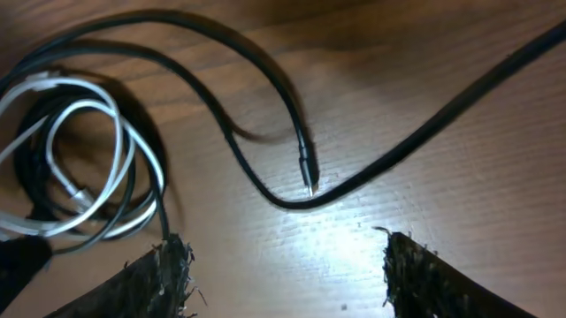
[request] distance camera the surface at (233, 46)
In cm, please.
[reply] It's 15.7 centimeters away.
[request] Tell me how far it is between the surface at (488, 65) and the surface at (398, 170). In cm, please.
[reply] The distance is about 6.7 centimeters.
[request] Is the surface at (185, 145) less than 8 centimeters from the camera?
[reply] no
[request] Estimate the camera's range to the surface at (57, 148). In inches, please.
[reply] 7.9 inches from the camera.
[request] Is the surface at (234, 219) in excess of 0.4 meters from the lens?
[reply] no
